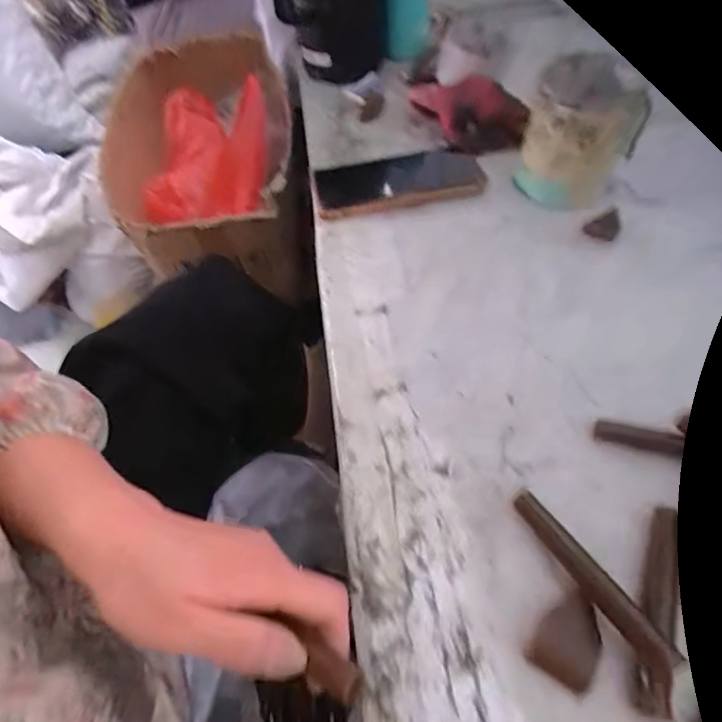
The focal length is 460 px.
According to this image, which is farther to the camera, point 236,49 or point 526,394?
point 236,49

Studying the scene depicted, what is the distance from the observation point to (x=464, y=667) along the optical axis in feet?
0.72

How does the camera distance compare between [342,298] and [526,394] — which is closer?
[526,394]

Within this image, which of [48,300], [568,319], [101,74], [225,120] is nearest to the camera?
[568,319]

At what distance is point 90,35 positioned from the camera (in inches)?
71.67

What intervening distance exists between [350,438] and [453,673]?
0.447ft

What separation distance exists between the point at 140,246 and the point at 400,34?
1.413 feet

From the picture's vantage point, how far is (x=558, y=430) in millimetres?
291

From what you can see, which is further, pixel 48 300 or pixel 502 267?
pixel 48 300

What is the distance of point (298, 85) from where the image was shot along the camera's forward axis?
0.67 meters

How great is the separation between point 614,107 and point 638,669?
362mm

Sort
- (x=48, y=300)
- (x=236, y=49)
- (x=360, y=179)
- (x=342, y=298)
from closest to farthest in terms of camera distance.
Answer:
(x=342, y=298), (x=360, y=179), (x=236, y=49), (x=48, y=300)

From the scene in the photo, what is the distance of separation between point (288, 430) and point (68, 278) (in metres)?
0.78

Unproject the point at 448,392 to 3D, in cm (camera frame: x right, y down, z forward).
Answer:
(6.1, 2.2, 31.7)

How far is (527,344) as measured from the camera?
1.078 feet

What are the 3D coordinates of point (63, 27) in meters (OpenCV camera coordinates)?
(-1.205, -1.352, 1.848)

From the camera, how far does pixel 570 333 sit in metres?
0.33

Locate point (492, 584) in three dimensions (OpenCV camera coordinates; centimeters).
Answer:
(6.9, 11.8, 24.0)

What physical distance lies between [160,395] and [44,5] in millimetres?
2246

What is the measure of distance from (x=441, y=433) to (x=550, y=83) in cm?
30.6

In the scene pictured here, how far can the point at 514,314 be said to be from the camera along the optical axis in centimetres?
34.6

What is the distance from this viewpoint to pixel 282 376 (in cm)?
49.8

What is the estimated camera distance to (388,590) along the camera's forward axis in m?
0.24
